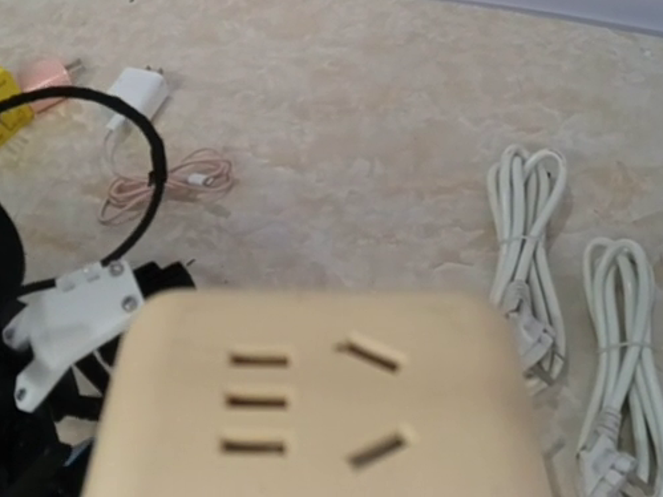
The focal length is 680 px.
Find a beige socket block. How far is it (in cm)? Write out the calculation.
Pixel: (247, 394)
Edge pixels: (109, 394), (526, 394)
Apparent size = 526 - 109 = 417 px
Real size ≈ 5.0 cm
Distance from the camera = focal length × real size / apparent size = 680 × 5.0 / 417 = 8.2 cm
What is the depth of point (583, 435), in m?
0.344
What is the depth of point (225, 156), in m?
0.517
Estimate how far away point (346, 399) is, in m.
0.075
